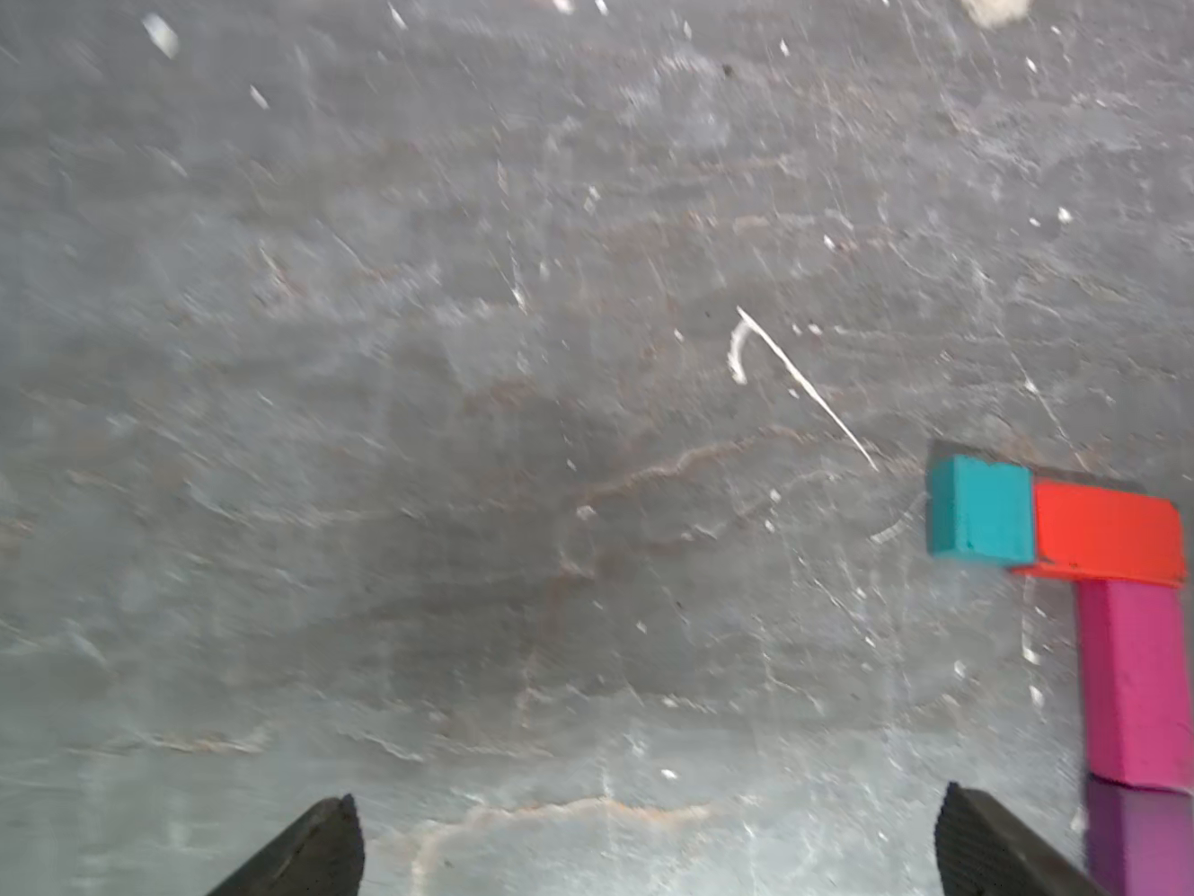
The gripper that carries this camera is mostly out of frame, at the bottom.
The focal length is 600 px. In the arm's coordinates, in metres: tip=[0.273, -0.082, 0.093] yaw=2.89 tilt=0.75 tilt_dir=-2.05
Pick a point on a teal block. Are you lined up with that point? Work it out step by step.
Teal block: pixel (978, 494)
Where the gripper would land if lowered straight down: (590, 762)
Gap right in the picture ≈ 0.124 m
Gap up in the picture ≈ 0.075 m
Picture right, in the arm's axes = (cos(yaw), sin(yaw)) = (cos(2.89), sin(2.89)) = (-0.969, 0.249)
Picture up, in the arm's axes = (-sin(yaw), cos(yaw)) = (-0.249, -0.969)
Move = gap right × picture right + gap up × picture up = 0.124 × (-0.969, 0.249) + 0.075 × (-0.249, -0.969) = (-0.139, -0.042) m
New position = tip + move = (0.273, -0.082) + (-0.139, -0.042) = (0.134, -0.124) m
Length of the move = √((-0.139)² + (-0.042)²) = 0.145 m
Lined up (within 0.02 m)? 0.145 ≥ 0.02, so no
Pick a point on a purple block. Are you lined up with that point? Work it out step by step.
Purple block: pixel (1140, 843)
Where the gripper would land if lowered straight down: (590, 762)
Gap right in the picture ≈ 0.171 m
Gap up in the picture ≈ -0.026 m
Picture right, in the arm's axes = (cos(yaw), sin(yaw)) = (cos(2.89), sin(2.89)) = (-0.969, 0.249)
Picture up, in the arm's axes = (-sin(yaw), cos(yaw)) = (-0.249, -0.969)
Move = gap right × picture right + gap up × picture up = 0.171 × (-0.969, 0.249) + (-0.026) × (-0.249, -0.969) = (-0.159, 0.068) m
New position = tip + move = (0.273, -0.082) + (-0.159, 0.068) = (0.114, -0.014) m
Length of the move = √((-0.159)² + 0.068²) = 0.173 m
Lined up (within 0.02 m)? 0.173 ≥ 0.02, so no
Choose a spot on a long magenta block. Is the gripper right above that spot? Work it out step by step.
Long magenta block: pixel (1140, 738)
Where the gripper would land if lowered straight down: (590, 762)
Gap right in the picture ≈ 0.176 m
Gap up in the picture ≈ 0.003 m
Picture right, in the arm's axes = (cos(yaw), sin(yaw)) = (cos(2.89), sin(2.89)) = (-0.969, 0.249)
Picture up, in the arm's axes = (-sin(yaw), cos(yaw)) = (-0.249, -0.969)
Move = gap right × picture right + gap up × picture up = 0.176 × (-0.969, 0.249) + 0.003 × (-0.249, -0.969) = (-0.171, 0.041) m
New position = tip + move = (0.273, -0.082) + (-0.171, 0.041) = (0.102, -0.041) m
Length of the move = √((-0.171)² + 0.041²) = 0.176 m
Lined up (within 0.02 m)? 0.176 ≥ 0.02, so no
